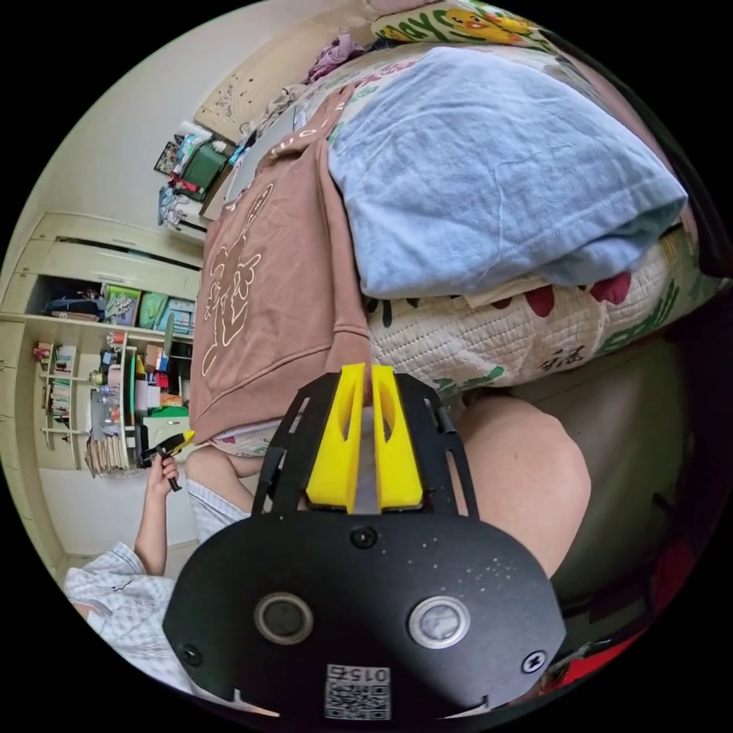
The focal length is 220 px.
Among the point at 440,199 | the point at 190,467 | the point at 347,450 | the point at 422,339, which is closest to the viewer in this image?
the point at 347,450

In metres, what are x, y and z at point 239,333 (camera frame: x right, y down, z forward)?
(-0.204, -0.061, 0.306)

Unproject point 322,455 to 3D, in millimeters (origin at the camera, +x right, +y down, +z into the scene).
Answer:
(-16, 29, 72)

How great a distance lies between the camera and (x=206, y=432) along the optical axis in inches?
14.58

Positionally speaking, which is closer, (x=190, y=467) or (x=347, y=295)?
(x=347, y=295)

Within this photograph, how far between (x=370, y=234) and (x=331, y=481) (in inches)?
7.07

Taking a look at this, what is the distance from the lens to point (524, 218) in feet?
0.319

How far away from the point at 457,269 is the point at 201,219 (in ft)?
6.983

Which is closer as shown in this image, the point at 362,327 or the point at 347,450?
the point at 347,450

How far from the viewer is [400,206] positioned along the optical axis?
5.72 inches

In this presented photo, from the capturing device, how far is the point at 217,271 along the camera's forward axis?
45.1 cm

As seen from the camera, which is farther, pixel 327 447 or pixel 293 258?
pixel 293 258

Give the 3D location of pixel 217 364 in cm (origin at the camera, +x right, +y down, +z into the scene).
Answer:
(-27.8, -1.4, 34.5)

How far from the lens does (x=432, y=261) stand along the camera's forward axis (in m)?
0.138

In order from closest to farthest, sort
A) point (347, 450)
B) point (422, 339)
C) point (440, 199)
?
point (347, 450), point (440, 199), point (422, 339)

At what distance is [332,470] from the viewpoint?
67 mm

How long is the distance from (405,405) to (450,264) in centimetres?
10.7

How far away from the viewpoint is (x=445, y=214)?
128 millimetres

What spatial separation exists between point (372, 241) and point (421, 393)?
133 millimetres

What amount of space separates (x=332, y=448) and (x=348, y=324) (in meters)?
0.135

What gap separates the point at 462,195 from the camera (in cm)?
11.5

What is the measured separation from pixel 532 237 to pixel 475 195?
1.97 inches

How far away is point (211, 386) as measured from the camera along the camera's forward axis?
13.66 inches
